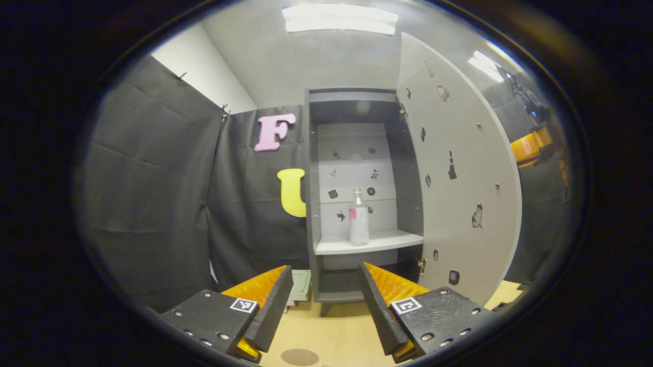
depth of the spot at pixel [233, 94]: 163.4 cm
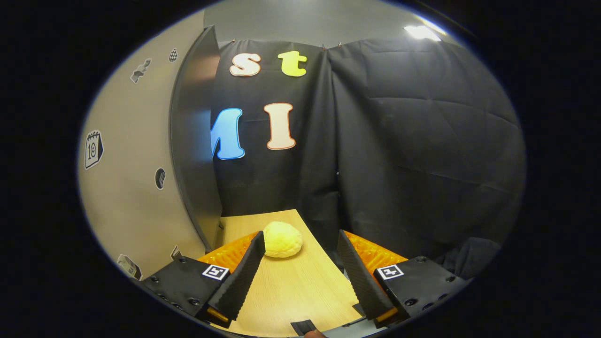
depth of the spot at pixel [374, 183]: 72.9 cm
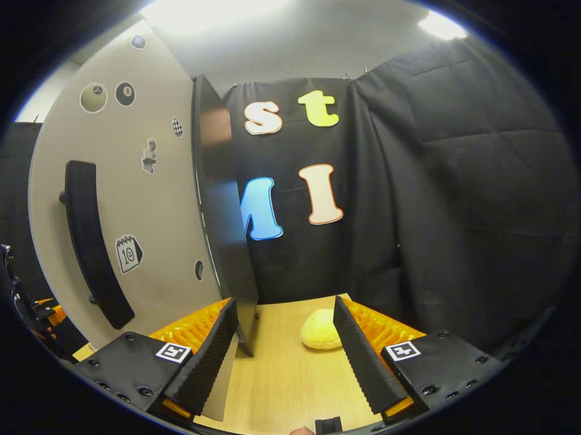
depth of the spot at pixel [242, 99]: 87.0 cm
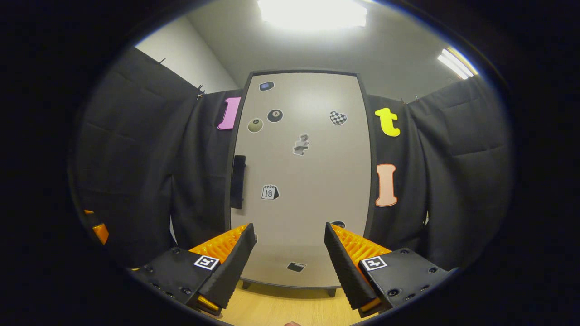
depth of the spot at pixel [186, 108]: 87.9 cm
